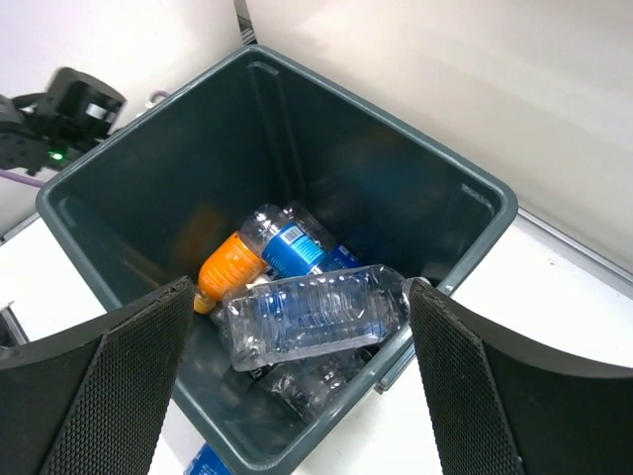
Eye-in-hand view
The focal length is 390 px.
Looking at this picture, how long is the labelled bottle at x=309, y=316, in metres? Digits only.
0.177
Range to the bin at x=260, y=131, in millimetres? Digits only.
467
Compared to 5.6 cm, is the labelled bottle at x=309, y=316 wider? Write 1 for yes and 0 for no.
1
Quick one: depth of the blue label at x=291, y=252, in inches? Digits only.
19.0
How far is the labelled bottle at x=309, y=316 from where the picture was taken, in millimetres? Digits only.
379
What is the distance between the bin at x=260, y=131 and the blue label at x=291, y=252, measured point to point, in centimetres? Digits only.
15.2
